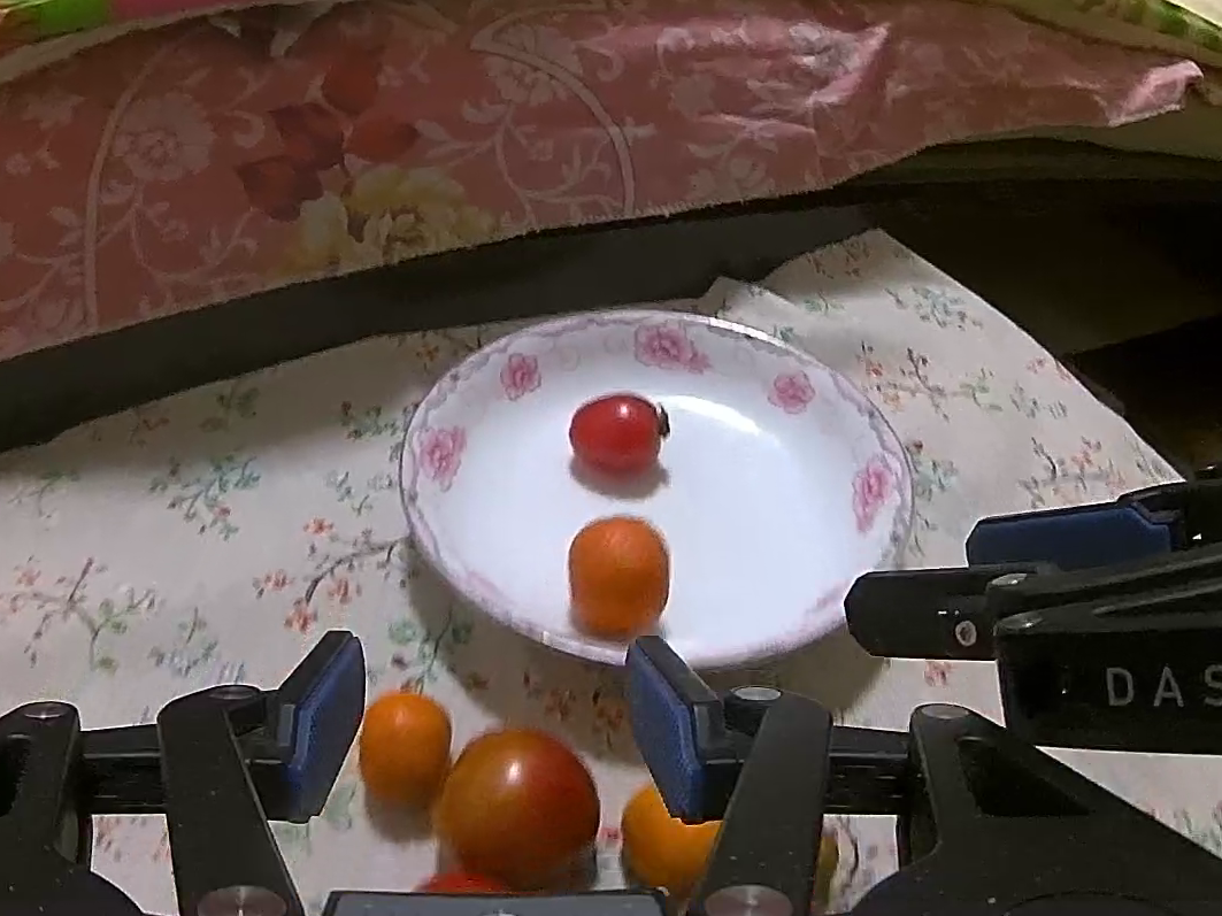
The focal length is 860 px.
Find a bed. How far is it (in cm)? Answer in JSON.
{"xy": [504, 116], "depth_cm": 36.3}
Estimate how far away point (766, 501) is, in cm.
31.5
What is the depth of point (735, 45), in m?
0.375
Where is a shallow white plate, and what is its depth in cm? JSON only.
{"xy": [877, 484], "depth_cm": 29.1}
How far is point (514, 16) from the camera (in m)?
0.353
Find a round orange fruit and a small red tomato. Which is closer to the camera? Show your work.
Round orange fruit: pixel (619, 576), depth ≈ 25.2 cm
Small red tomato: pixel (615, 432), depth ≈ 31.8 cm
Compare the depths: 25.2 < 31.8
Closer to the camera: round orange fruit
